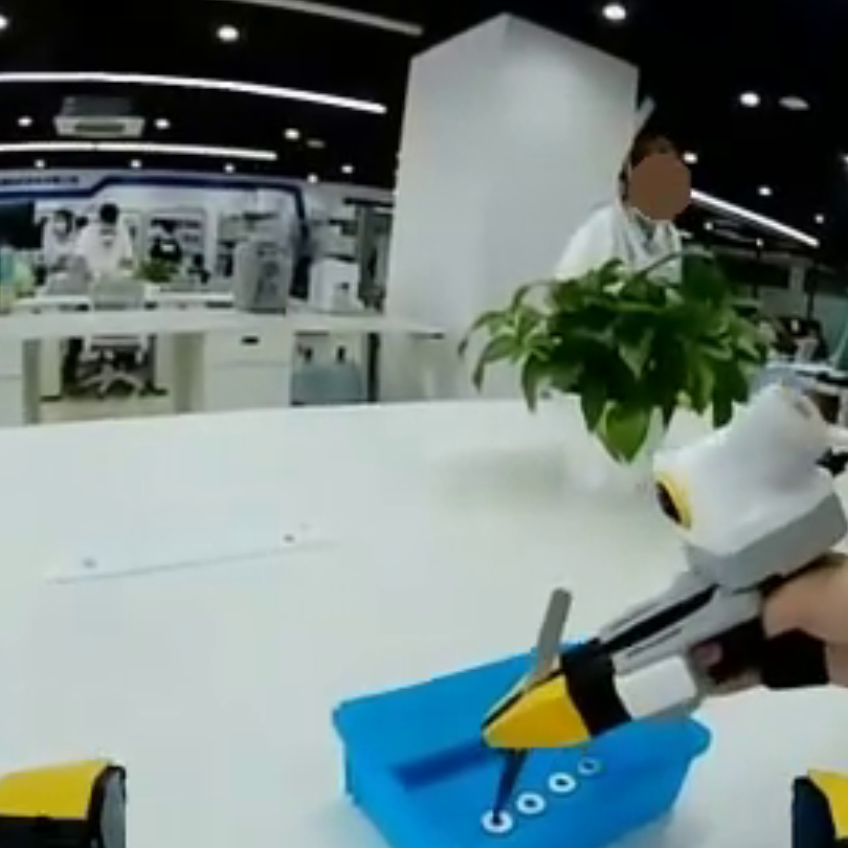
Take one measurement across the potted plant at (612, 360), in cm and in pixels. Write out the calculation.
True size ≈ 30.6 cm
Edges: (526, 399), (736, 305)
Apparent size = √((736 - 526)² + (399 - 305)²) = 230 px
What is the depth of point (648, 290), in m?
0.798
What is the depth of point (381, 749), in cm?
32.9
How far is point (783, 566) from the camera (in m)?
0.242
